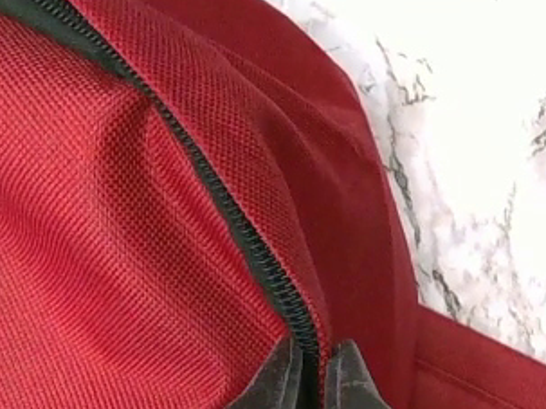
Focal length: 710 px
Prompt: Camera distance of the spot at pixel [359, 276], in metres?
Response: 0.175

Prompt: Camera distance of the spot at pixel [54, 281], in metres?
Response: 0.156

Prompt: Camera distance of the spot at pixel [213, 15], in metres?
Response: 0.203

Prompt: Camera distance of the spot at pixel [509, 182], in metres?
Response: 0.239

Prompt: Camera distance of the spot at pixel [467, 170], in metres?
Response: 0.245

